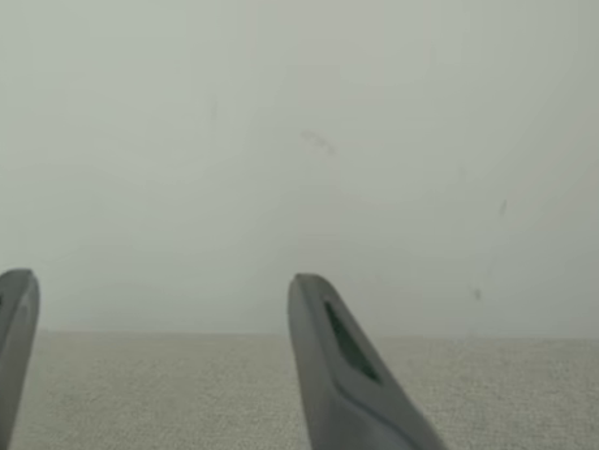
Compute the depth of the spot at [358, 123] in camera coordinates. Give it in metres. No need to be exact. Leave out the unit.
0.53

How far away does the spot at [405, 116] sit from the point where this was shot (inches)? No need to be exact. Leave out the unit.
20

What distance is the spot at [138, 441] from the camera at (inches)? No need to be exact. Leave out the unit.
13

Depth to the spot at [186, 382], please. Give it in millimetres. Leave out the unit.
383

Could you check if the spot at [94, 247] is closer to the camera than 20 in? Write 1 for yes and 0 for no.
0

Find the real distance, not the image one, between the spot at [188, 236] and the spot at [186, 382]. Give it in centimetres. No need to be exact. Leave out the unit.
24

